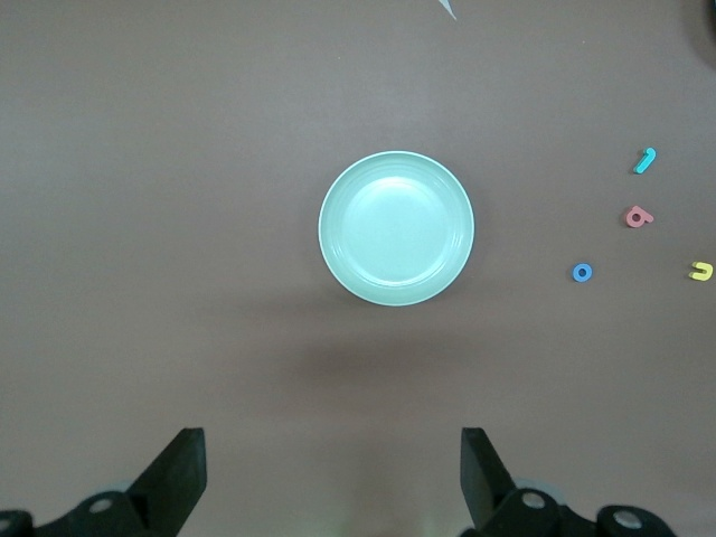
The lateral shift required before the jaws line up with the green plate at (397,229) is 6cm right.
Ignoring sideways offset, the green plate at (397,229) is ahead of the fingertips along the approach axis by 42cm.
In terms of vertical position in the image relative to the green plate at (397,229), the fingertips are further down.
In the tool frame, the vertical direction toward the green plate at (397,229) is up.
